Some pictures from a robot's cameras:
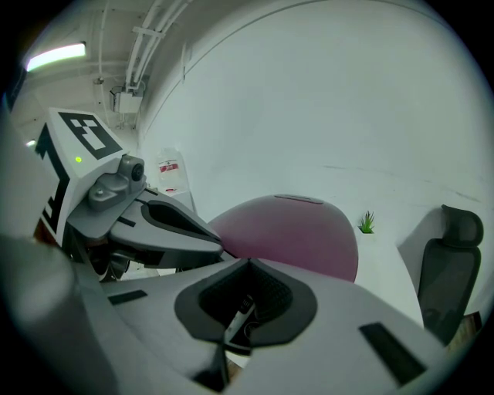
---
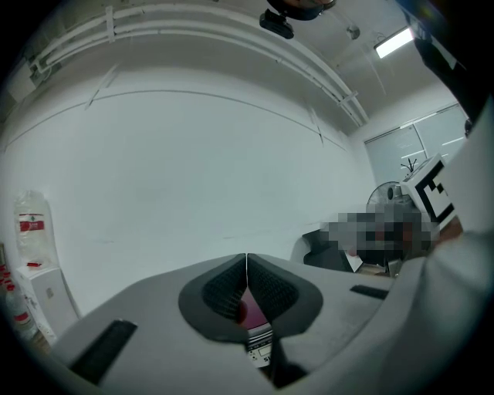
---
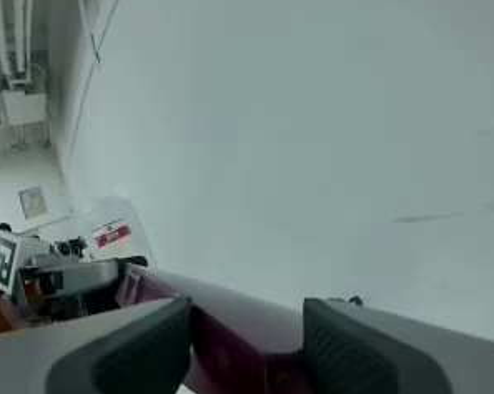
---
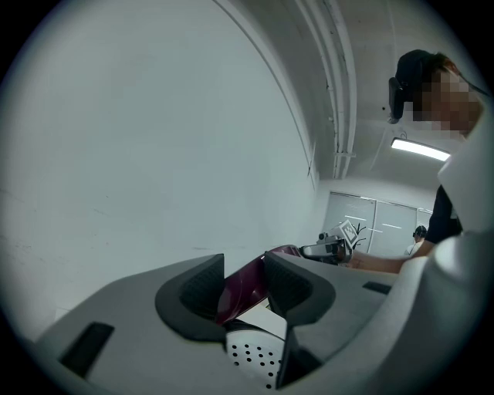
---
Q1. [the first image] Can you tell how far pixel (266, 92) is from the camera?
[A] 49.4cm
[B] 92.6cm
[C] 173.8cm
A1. [A]

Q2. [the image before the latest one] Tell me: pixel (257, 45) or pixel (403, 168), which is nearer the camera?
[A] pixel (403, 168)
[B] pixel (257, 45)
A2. [A]

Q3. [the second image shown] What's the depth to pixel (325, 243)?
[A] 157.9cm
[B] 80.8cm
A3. [B]

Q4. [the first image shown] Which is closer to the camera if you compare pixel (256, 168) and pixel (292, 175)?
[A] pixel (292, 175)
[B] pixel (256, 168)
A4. [A]

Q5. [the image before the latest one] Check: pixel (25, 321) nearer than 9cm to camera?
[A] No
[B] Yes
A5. [A]

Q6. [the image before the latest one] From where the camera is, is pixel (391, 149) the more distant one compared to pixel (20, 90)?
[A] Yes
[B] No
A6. [B]

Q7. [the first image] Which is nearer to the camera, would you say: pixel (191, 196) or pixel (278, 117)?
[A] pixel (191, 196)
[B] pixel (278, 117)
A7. [B]

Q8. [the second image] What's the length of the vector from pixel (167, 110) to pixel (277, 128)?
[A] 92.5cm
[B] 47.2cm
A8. [A]

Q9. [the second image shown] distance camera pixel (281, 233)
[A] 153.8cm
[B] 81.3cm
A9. [B]

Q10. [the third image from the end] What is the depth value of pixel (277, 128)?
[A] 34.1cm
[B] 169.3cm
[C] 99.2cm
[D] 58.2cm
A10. [C]

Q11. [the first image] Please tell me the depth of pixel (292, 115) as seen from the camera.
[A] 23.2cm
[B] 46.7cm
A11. [B]

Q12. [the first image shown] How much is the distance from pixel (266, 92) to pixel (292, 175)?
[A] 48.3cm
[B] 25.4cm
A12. [A]

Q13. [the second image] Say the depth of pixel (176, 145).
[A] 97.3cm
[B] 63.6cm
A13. [B]

